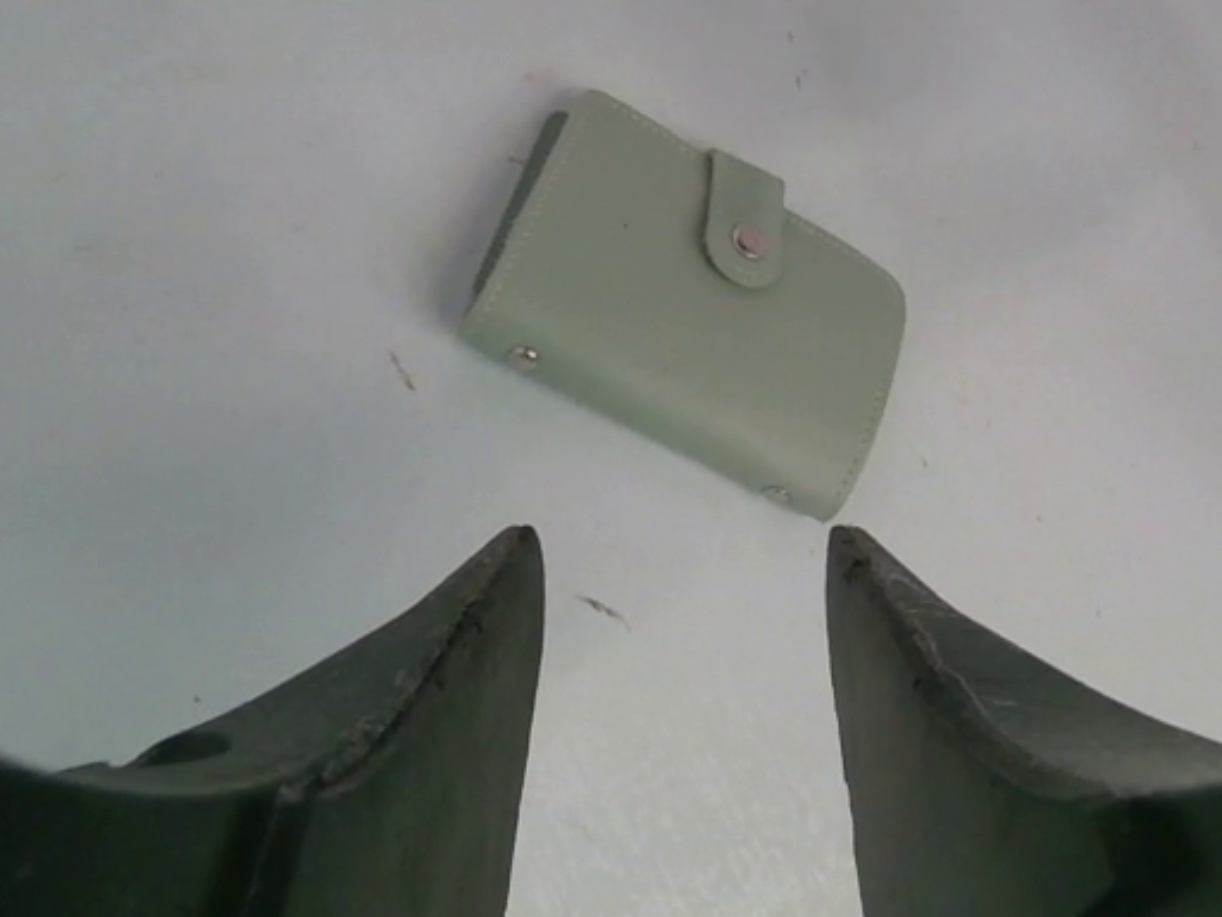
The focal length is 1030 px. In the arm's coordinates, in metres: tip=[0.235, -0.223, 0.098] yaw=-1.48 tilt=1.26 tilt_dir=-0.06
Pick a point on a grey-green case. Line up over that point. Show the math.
Grey-green case: pixel (670, 301)
Going straight down, the gripper lands at: (511, 638)
Error right in the image ≈ 0.029 m
Error up in the image ≈ 0.081 m
Image right, in the arm's axes = (cos(yaw), sin(yaw)) = (cos(-1.48), sin(-1.48)) = (0.091, -0.996)
Image up, in the arm's axes = (-sin(yaw), cos(yaw)) = (0.996, 0.091)
Move = error right * image right + error up * image up = 0.029 * (0.091, -0.996) + 0.081 * (0.996, 0.091) = (0.083, -0.022) m
New position = tip + move = (0.235, -0.223) + (0.083, -0.022) = (0.318, -0.245) m
Distance to move = sqrt(0.083^2 + (-0.022)^2) = 0.086 m
Lined up before the move (within 0.02 m)? 0.086 >= 0.02, so no
